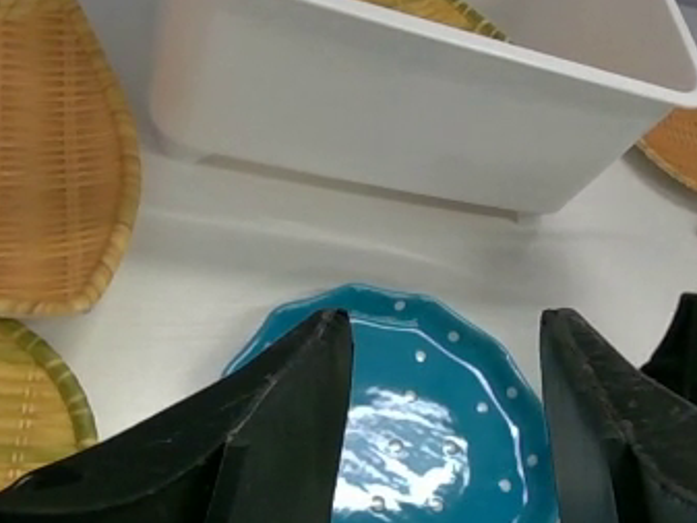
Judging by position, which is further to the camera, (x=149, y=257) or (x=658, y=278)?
(x=658, y=278)

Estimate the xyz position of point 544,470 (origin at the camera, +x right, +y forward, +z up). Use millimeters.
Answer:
(114, 461, -121)

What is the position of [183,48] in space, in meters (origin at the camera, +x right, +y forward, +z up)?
(-0.083, 0.425, 0.109)

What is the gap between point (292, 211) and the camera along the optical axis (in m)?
0.53

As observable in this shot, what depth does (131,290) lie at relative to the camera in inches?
17.96

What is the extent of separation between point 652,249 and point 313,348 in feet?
1.86

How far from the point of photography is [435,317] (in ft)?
1.62

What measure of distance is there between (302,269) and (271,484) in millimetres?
404

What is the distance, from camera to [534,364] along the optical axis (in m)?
0.52

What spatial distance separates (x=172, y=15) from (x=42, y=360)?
17.5 centimetres

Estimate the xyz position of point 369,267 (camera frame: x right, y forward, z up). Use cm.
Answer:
(1.4, 52.0, -0.4)

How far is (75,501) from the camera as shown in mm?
67

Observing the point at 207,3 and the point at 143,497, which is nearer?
the point at 143,497

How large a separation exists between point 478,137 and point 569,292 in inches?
6.13

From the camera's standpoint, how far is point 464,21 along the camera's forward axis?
62.0cm

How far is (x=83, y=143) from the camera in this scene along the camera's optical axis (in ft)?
1.57

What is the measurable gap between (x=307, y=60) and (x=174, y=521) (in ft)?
1.22

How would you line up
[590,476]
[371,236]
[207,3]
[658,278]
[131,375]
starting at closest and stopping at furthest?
[590,476], [207,3], [131,375], [371,236], [658,278]

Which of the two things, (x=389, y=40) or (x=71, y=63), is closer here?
(x=389, y=40)

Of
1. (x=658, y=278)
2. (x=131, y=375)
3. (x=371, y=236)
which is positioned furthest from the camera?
(x=658, y=278)

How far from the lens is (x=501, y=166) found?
51.0 centimetres

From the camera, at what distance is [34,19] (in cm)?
49.7

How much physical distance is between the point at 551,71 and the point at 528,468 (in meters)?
0.23
